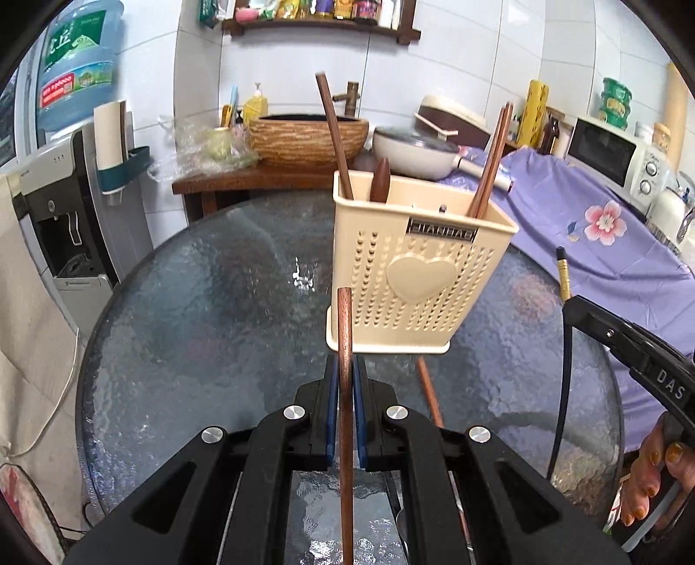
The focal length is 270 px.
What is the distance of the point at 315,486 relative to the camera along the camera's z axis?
0.531 ft

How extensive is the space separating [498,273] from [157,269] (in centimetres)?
55.1

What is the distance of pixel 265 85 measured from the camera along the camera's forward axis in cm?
79.1

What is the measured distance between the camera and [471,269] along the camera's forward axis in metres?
0.196

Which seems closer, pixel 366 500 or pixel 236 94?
pixel 366 500

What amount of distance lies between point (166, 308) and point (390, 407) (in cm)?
30.4

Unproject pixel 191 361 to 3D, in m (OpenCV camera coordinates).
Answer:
(-0.155, 0.069, 0.228)

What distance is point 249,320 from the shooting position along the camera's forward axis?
279mm

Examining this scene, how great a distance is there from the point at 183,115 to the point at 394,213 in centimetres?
82.3

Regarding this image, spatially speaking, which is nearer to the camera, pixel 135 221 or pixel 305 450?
pixel 305 450

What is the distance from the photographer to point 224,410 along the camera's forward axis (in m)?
0.198

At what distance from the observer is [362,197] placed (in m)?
0.220

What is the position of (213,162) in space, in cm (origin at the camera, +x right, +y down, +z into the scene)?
(-39.2, -38.1, 64.7)

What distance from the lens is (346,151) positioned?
69.6 cm

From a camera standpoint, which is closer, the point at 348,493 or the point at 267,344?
the point at 348,493

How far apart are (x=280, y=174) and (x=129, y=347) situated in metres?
0.574

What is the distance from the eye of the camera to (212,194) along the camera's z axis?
664mm
